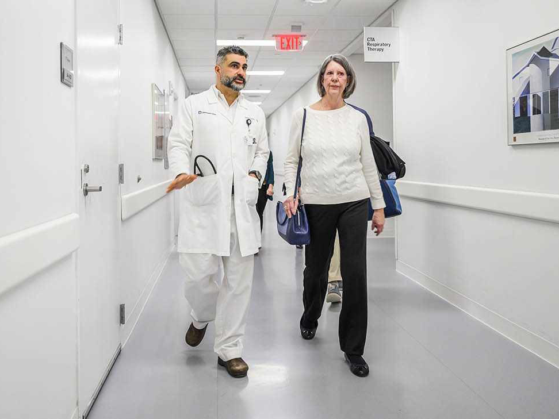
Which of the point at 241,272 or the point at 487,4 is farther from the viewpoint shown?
the point at 487,4

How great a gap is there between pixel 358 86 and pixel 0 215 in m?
7.11

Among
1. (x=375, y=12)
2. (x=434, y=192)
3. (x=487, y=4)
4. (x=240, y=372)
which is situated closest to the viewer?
(x=240, y=372)

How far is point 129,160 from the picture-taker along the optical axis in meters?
3.32

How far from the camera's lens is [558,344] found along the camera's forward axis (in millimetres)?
2655

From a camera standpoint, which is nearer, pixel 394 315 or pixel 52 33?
pixel 52 33

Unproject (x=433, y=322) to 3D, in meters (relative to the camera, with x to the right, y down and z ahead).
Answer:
(1.08, 0.80, 3.40)

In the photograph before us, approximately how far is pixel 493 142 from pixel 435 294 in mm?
1483

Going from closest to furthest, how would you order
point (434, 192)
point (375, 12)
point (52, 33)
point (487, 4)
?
point (52, 33), point (487, 4), point (434, 192), point (375, 12)

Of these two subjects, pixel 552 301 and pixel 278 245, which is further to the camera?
pixel 278 245

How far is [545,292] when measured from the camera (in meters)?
2.75

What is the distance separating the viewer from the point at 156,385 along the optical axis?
7.79ft

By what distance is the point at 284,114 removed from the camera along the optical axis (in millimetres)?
13900

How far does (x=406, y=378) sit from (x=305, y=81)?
28.8 feet

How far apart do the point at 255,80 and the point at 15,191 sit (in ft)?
30.5

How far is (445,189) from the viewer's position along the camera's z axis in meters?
3.90

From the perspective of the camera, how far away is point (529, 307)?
2.89 meters

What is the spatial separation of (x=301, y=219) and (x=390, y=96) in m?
5.67

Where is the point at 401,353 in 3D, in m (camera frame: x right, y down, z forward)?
(0.71, 0.85, 2.83)

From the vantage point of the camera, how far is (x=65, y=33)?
1842mm

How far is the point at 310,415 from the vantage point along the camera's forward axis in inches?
83.3

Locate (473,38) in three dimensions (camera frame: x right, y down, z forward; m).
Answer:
(1.41, -1.25, 3.51)

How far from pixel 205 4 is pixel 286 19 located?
1.05 metres
